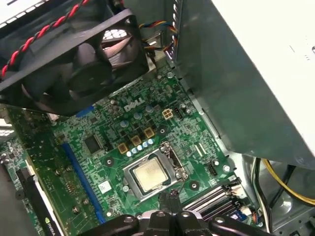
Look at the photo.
The estimated depth of the green motherboard at (105, 162) from the camera is 24 cm.
The estimated depth of the cpu at (150, 175) from the camera is 23 cm.
From the lens, point (302, 157) is about 10 cm away.
distance from the cpu at (150, 175) to the green motherboard at (105, 162) is roughly 6 cm
The straight-line distance between point (74, 53) and point (71, 80) is 2 cm.
Point (71, 80) lies at roughly 14 cm from the camera.
Taking point (74, 53) as the reference, point (267, 197) is farther away by 11 cm.
